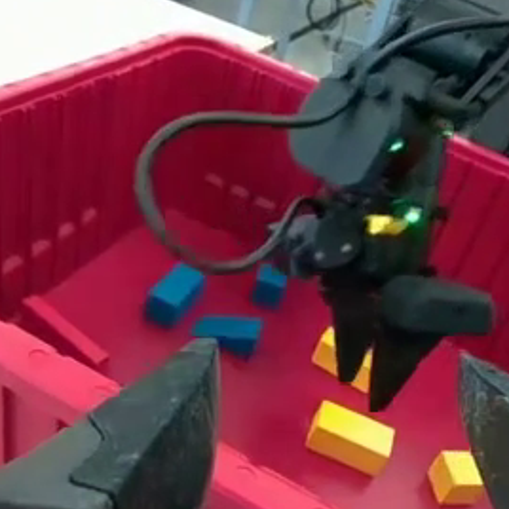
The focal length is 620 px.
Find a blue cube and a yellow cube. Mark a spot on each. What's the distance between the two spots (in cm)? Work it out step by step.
Blue cube: pixel (236, 331), depth ≈ 55.6 cm
Yellow cube: pixel (454, 477), depth ≈ 46.9 cm
Offset across the image ≈ 20.1 cm
Depth offset = 55.6 − 46.9 = 8.7 cm
Straight-line distance = √(offset across the image² + depth offset²) = √(20.1² + 8.7²) = 21.9 cm
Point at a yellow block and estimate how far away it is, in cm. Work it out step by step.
Pixel: (350, 439)
Edge pixels: (312, 422), (391, 455)
Size in pixels = √((391 − 312)² + (455 − 422)²) = 86 px
Actual size ≈ 6.5 cm
Depth = focal length × actual size / size in pixels = 620 × 6.5 / 86 = 46.9 cm
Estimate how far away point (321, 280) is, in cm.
42.7
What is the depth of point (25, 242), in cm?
49.8
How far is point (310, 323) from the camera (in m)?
0.618
